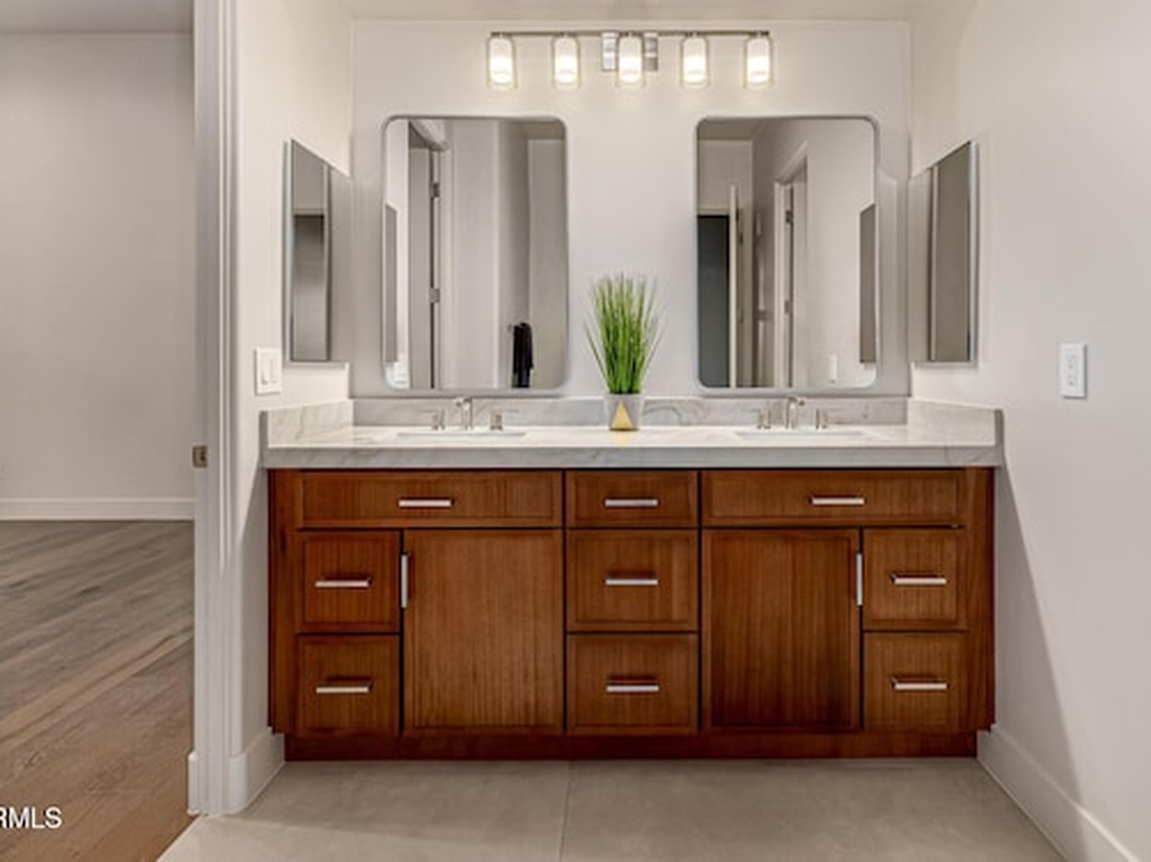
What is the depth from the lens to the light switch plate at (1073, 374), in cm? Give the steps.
Edges: (1074, 342), (1075, 399)
Actual span parallel to the image plane ≈ 11.9 cm
Span in pixels = √((1075 - 1074)² + (399 - 342)²) = 57 px
Focal length ≈ 870 px
Distance = focal length · actual span / span in pixels = 870 · 11.9 / 57 = 181.6 cm
